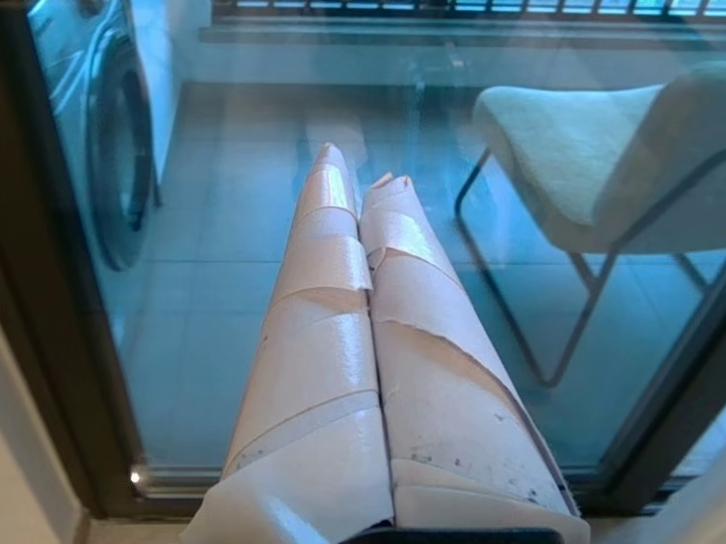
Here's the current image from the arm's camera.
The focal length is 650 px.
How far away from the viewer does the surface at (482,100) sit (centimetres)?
The range from the camera to the surface at (482,100) is 66.0 centimetres.
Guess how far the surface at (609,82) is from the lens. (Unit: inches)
The camera sees the surface at (609,82) at a depth of 25.8 inches.
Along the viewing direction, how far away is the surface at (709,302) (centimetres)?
In camera coordinates, the surface at (709,302) has a depth of 85.2 centimetres.
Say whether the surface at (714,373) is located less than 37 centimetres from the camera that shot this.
nope
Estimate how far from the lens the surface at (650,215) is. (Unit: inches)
The camera is separated from the surface at (650,215) by 30.7 inches.
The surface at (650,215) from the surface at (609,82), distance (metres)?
The surface at (650,215) and the surface at (609,82) sit about 0.195 metres from each other.
